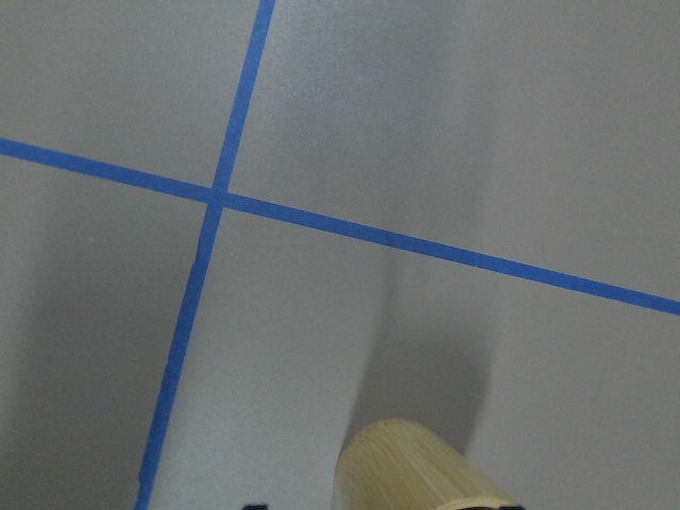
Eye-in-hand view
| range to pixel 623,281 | 355 mm |
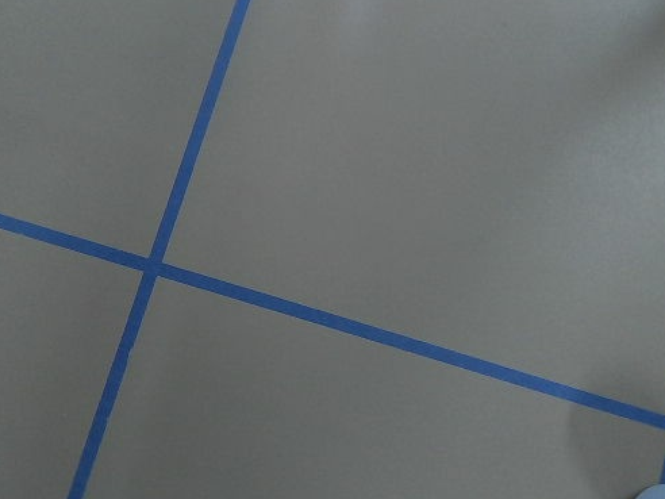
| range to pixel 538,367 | 457 mm |
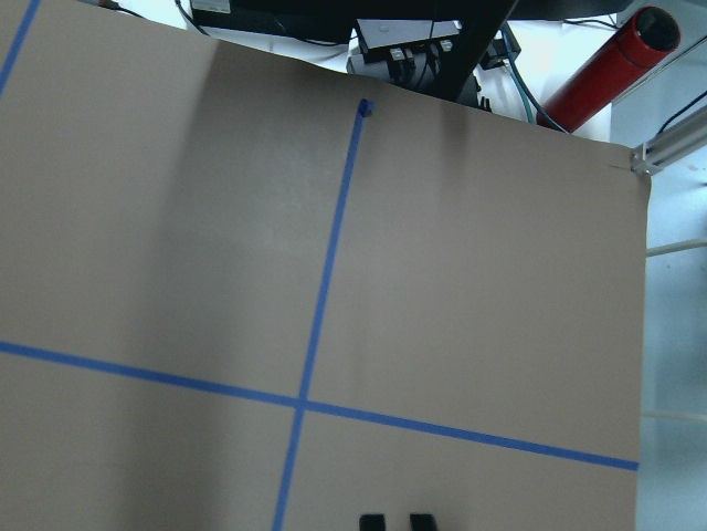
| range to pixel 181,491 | 505 mm |
